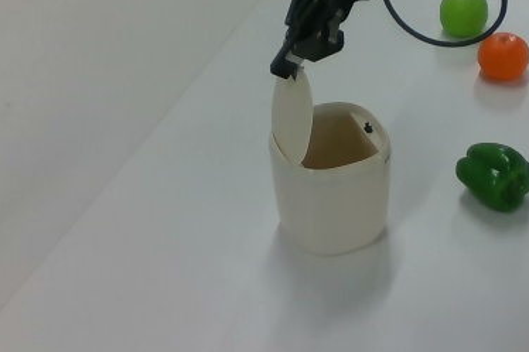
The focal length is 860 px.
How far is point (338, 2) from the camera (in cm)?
82.2
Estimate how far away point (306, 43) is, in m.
0.843
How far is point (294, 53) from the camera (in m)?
0.861
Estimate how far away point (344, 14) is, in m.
0.831
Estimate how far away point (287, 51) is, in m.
0.889
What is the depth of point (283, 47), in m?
0.895
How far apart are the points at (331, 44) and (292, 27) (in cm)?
7.9
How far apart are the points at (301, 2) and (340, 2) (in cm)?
6.4
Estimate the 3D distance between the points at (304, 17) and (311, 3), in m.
0.018
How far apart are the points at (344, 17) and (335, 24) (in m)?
0.011
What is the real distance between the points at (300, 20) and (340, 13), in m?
0.049
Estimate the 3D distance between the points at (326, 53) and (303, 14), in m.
0.049
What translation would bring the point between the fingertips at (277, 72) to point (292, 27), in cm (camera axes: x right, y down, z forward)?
1.5, -4.5, -2.5
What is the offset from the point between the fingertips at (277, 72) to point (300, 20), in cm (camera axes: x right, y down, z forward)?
2.3, -4.9, -5.2
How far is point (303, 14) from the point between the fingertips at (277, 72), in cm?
8.0
